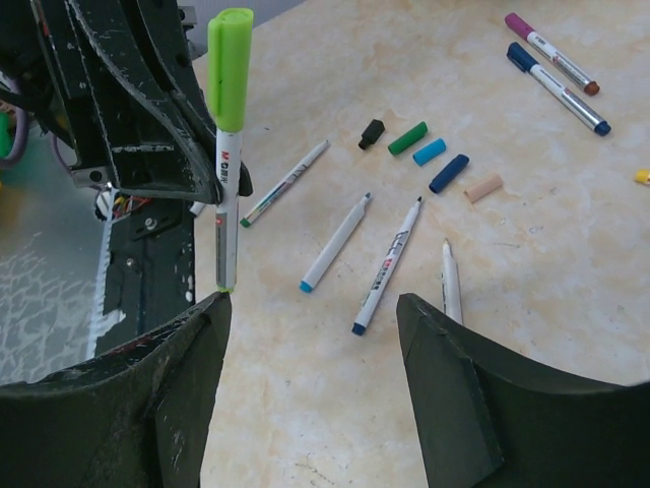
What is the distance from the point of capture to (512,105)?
373 millimetres

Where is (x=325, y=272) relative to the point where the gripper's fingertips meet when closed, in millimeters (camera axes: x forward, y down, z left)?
(211, 3, -4)

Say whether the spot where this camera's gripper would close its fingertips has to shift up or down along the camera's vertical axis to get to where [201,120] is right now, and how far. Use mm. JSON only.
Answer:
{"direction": "up", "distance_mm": 79}

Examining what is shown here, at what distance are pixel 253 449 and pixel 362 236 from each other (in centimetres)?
19.8

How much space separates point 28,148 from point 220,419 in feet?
2.16

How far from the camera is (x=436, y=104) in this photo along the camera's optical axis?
1.343 feet

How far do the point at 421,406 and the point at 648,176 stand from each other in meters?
0.29

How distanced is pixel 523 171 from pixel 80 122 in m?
0.33

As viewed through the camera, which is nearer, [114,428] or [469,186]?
[114,428]

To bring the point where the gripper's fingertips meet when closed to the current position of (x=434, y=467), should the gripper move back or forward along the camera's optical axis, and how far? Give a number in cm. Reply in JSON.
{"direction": "back", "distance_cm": 4.4}

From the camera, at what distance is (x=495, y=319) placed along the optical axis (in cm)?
28.8

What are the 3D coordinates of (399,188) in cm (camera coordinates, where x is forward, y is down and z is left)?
(37.4, -5.5, -7.0)

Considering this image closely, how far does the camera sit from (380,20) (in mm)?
516

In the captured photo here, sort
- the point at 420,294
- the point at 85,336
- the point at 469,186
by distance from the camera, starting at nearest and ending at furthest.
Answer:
the point at 420,294, the point at 469,186, the point at 85,336

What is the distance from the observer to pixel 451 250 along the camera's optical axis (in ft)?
1.07

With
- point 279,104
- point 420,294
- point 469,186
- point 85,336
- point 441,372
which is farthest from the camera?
point 279,104

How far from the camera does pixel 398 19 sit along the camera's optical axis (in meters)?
0.50

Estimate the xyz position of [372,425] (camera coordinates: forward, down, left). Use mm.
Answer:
(283, 127, -34)

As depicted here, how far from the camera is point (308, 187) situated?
0.42 meters

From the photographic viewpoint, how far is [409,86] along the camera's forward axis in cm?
43.6

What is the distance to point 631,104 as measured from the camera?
0.33 metres

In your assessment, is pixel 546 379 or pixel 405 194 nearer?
pixel 546 379

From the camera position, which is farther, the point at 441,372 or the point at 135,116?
the point at 135,116

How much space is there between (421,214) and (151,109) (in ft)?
0.79

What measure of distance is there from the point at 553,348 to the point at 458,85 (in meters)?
0.28

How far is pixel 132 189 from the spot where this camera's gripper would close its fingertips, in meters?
0.12

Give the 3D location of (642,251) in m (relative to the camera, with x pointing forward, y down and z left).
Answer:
(0.274, 0.003, -0.221)
